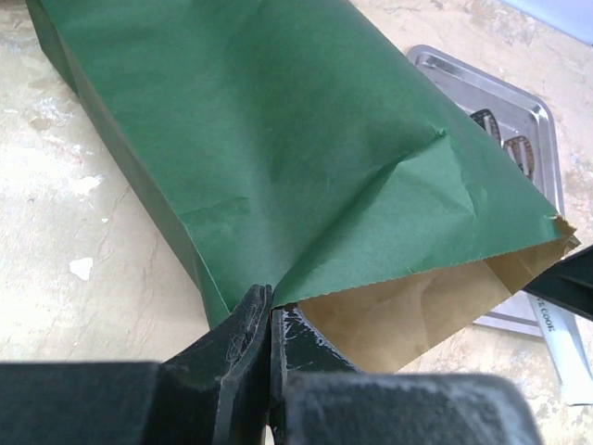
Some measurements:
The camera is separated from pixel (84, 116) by 0.341 metres.
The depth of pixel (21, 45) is 0.337 metres.
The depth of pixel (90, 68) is 0.262 metres.
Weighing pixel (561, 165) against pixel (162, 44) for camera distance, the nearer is pixel (162, 44).
